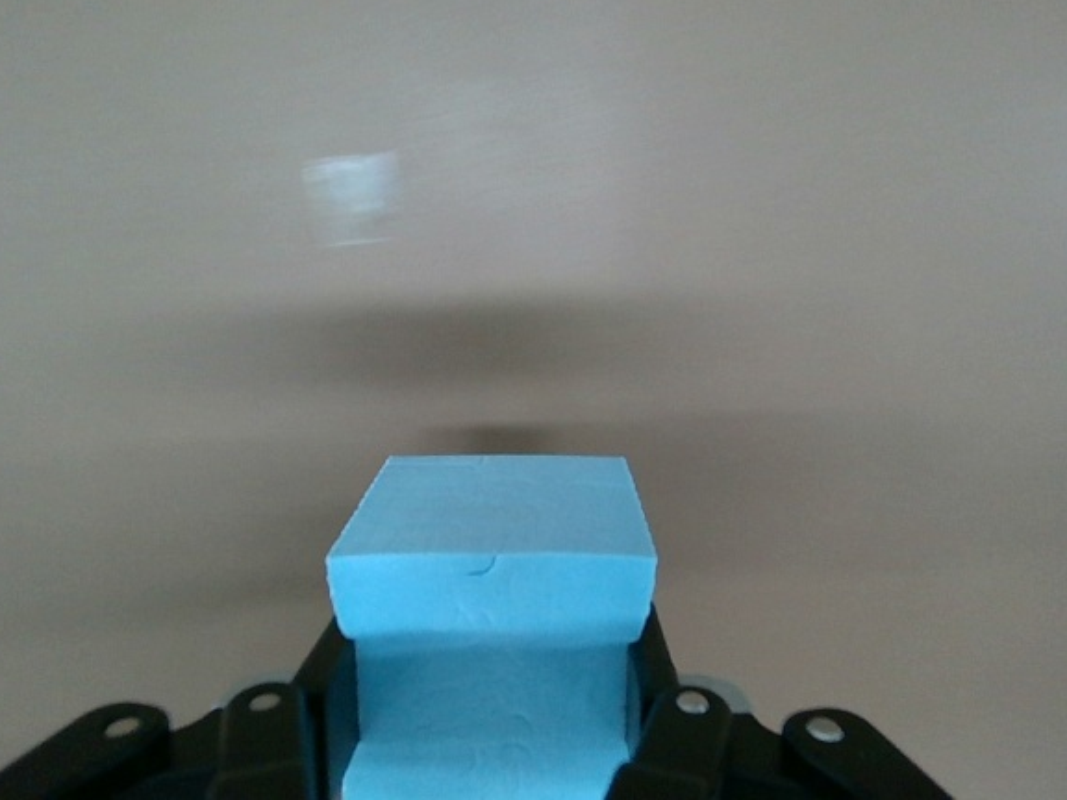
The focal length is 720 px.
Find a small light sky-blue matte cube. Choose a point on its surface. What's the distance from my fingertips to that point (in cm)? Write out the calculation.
Where the fingertips would meet: pixel (497, 635), depth ≈ 16.4 cm
Small light sky-blue matte cube: pixel (527, 549), depth ≈ 13.5 cm
Forward = object depth − fingertip depth = 13.5 − 16.4 = -2.9 cm
Right of the fingertips ≈ 0.7 cm
Down from the fingertips ≈ -2.7 cm
Straight-line distance = √(forward² + right² + down²) = √((-2.9)² + 0.7² + (-2.7)²) = 4.0 cm
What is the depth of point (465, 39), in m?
0.23
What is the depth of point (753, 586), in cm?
28.1
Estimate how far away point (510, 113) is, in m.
0.24
